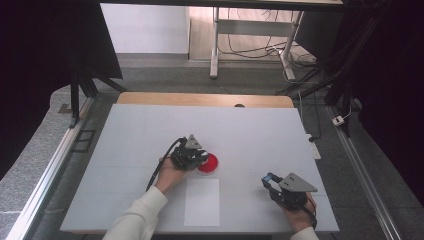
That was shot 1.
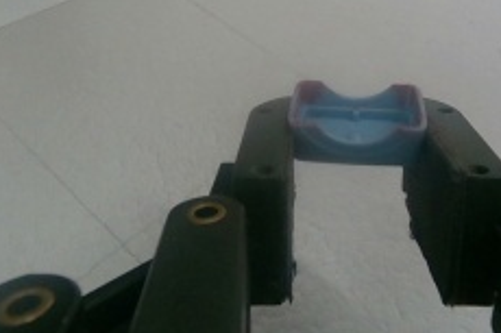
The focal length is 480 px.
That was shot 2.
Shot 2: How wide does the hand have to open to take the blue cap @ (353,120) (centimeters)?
1.2 cm
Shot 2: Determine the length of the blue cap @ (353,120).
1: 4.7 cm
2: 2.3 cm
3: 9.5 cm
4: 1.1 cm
2
